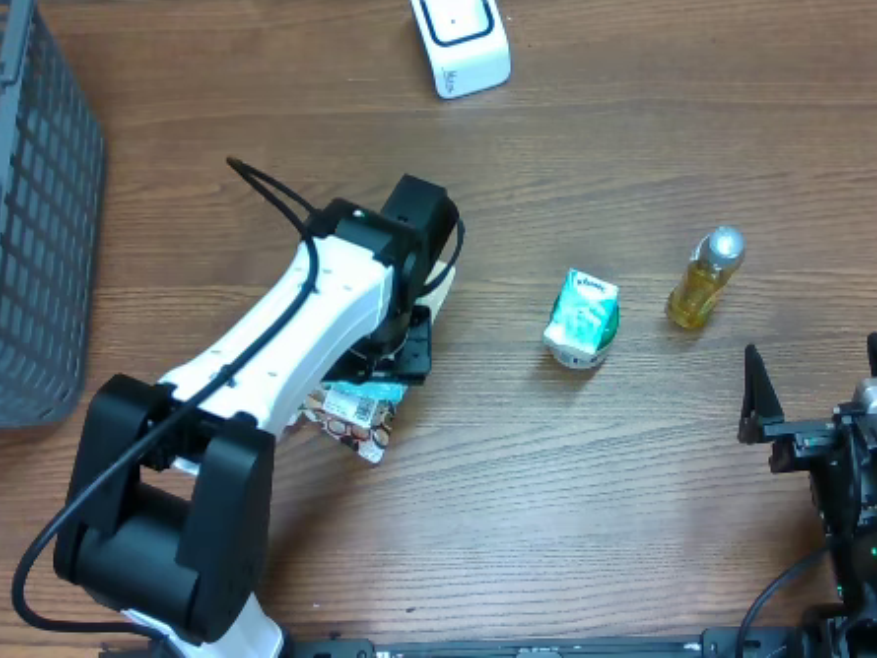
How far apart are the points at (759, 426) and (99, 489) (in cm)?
46.8
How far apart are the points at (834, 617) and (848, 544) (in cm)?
5.3
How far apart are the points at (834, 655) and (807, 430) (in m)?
0.160
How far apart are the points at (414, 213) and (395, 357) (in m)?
0.140
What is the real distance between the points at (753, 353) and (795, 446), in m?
0.090
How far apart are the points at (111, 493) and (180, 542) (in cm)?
4.3
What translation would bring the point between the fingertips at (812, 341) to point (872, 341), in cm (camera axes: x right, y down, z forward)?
4.8, 0.0, -0.4
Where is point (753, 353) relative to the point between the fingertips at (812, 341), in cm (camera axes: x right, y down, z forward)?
-5.2, 0.9, -1.0
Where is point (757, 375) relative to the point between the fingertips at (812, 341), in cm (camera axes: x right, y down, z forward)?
-5.4, 2.6, -2.6
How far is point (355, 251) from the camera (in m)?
0.590
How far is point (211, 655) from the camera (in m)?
0.563
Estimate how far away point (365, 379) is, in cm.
78.0
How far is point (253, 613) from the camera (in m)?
0.615
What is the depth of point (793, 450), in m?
0.684
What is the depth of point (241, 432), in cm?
44.8
